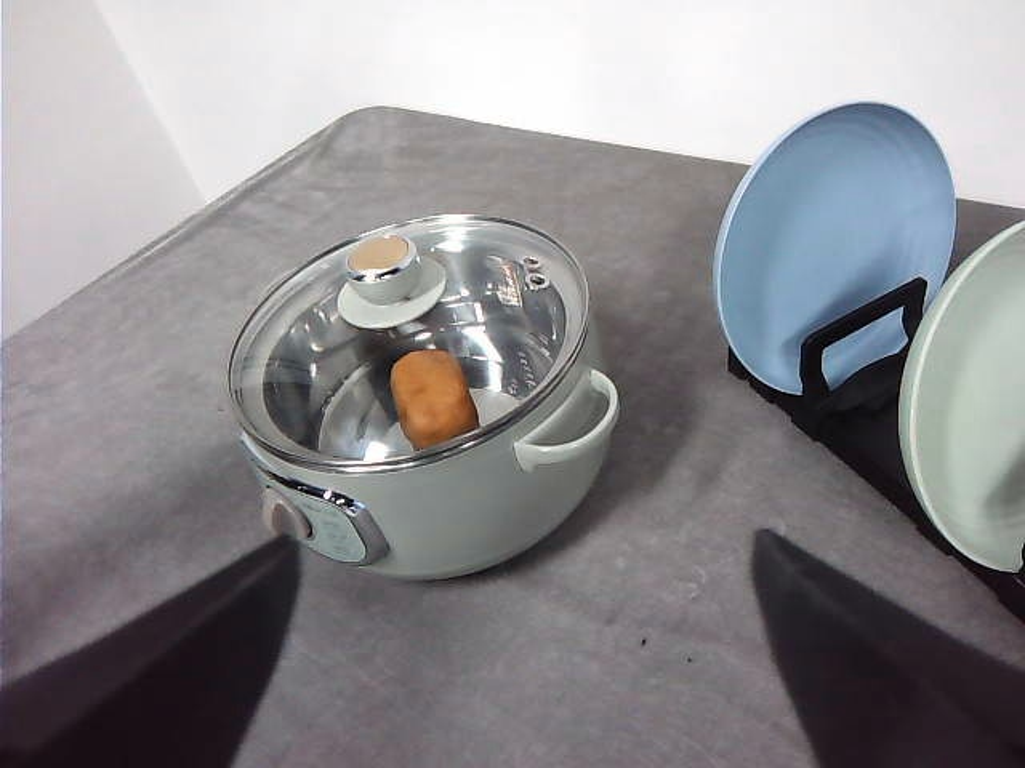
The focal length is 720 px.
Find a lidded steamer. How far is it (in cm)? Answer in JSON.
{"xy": [465, 516], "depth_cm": 42.4}
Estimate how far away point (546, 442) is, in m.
0.42
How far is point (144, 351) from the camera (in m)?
0.74
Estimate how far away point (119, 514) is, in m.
0.59
